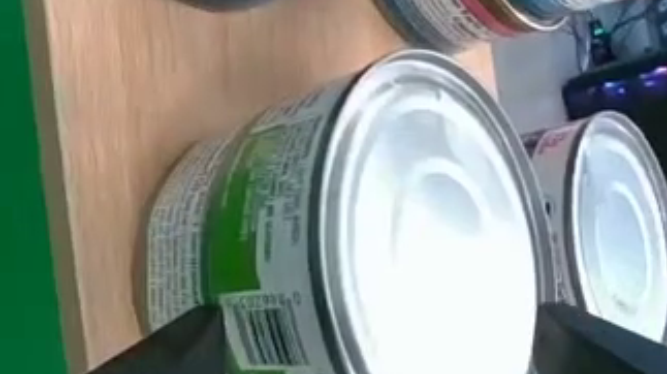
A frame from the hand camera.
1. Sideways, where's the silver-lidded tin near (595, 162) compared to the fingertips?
6.7 centimetres right
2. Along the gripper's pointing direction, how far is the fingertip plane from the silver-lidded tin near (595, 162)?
9.5 centimetres
